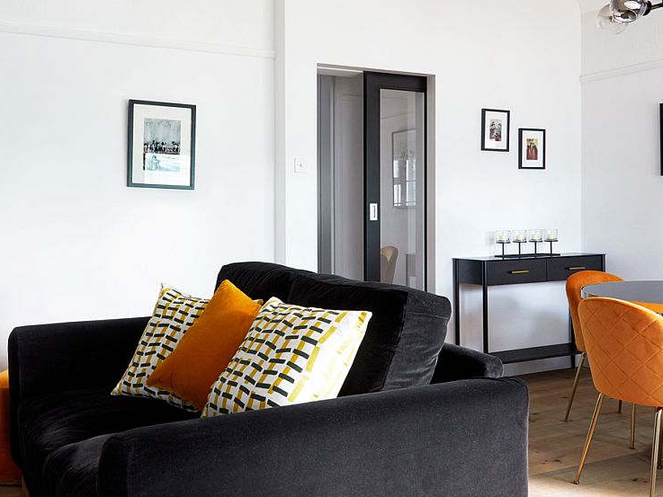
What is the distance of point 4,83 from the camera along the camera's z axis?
147 inches

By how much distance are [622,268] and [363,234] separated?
6.54 feet

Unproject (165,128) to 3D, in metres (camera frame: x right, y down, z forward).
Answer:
(-0.96, -0.70, 4.15)

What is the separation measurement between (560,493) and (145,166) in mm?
2682

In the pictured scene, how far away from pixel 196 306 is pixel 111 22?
213 centimetres

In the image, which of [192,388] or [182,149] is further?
[182,149]

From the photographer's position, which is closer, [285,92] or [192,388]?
[192,388]

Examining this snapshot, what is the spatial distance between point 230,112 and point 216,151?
10.2 inches

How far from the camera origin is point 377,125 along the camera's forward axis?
16.2 feet

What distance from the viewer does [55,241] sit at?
3.89 meters

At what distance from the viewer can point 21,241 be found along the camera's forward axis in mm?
3808

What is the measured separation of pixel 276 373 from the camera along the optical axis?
1836mm

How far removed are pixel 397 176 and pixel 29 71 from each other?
2.49m

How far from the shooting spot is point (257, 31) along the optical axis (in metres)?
4.44

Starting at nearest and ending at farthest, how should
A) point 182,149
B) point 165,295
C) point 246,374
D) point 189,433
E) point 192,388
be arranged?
point 189,433 < point 246,374 < point 192,388 < point 165,295 < point 182,149

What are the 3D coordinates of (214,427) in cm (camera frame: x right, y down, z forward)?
(-24, 37, 150)

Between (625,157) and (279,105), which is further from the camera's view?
(625,157)

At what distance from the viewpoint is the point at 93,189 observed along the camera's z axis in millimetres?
3984

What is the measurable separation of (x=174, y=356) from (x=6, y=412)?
1.11m

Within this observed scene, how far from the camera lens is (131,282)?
13.5ft

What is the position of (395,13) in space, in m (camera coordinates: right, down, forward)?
(0.42, -1.56, 4.81)

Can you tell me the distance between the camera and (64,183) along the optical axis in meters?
3.90

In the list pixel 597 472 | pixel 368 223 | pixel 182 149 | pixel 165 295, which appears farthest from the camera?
pixel 368 223
